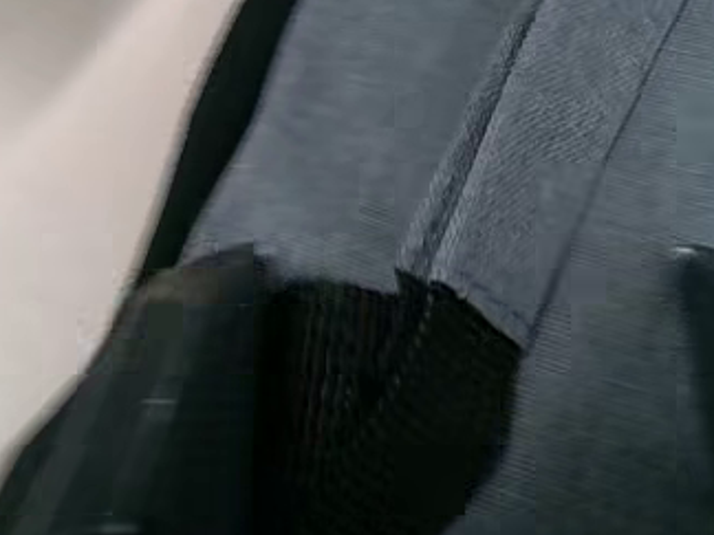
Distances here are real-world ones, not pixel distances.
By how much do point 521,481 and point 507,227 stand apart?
2.7 cm

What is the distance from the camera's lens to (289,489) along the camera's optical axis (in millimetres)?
85

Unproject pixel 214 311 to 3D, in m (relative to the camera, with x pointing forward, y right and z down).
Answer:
(0.080, -0.013, 0.004)

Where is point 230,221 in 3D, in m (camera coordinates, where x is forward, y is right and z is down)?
(0.103, -0.015, -0.006)

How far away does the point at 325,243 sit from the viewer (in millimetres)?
97

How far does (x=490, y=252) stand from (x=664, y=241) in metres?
0.022

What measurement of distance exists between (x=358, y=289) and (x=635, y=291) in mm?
32

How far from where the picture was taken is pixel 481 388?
8.8 cm

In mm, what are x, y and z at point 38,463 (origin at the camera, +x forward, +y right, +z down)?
(67, -24, 14)

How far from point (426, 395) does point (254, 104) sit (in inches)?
1.76

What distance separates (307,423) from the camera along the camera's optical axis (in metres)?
0.086

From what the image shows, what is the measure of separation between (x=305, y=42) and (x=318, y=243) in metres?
0.028

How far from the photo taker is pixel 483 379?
0.290 feet

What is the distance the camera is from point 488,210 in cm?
9.4

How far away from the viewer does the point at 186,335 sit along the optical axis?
7.5 centimetres

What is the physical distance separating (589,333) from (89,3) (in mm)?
95

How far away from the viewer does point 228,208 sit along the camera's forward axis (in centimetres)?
10.4

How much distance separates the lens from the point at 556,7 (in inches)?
3.89
